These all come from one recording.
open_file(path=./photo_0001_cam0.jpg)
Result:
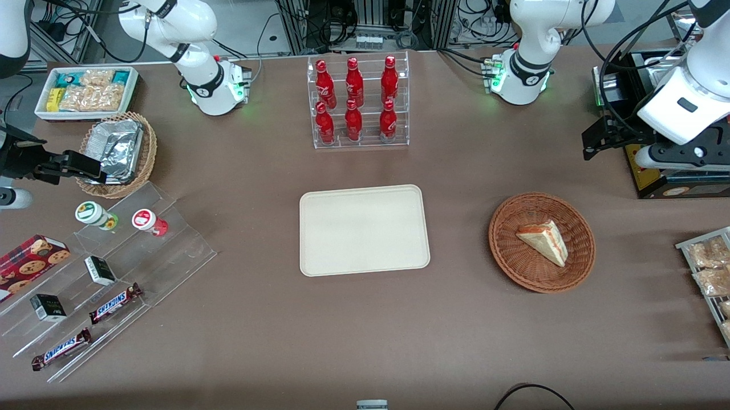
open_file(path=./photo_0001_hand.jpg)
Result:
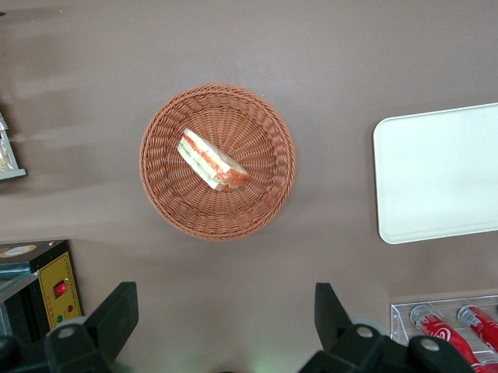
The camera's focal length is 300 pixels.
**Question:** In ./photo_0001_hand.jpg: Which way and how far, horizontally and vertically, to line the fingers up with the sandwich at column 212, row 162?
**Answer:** left 50 mm, up 42 mm

